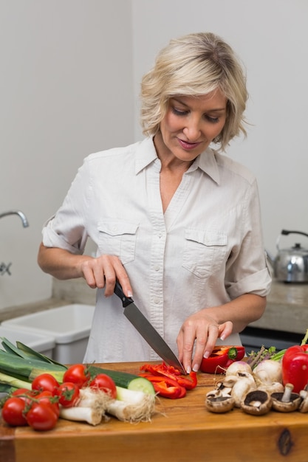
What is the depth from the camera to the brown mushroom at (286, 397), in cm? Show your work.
Edge pixels: (270, 398), (301, 398)
Actual size across the line of sight ≈ 5.6 cm
Size in pixels = 301 − 270 = 31 px
Focal length ≈ 670 px
Distance = focal length × actual size / size in pixels = 670 × 5.6 / 31 = 121.0 cm
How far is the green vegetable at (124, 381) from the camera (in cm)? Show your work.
Edge pixels: (86, 371), (153, 387)
Actual size across the line of sight ≈ 13.2 cm
Size in pixels = √((153 − 86)² + (387 − 371)²) = 69 px
Distance = focal length × actual size / size in pixels = 670 × 13.2 / 69 = 128.2 cm
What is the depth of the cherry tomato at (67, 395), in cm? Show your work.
Edge pixels: (68, 382), (68, 407)
Actual size across the line of sight ≈ 4.5 cm
Size in pixels = 407 − 382 = 25 px
Distance = focal length × actual size / size in pixels = 670 × 4.5 / 25 = 120.6 cm
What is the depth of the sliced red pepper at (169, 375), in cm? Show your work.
Edge pixels: (140, 367), (197, 384)
Actual size across the line of sight ≈ 12.7 cm
Size in pixels = √((197 − 140)² + (384 − 367)²) = 59 px
Distance = focal length × actual size / size in pixels = 670 × 12.7 / 59 = 144.2 cm
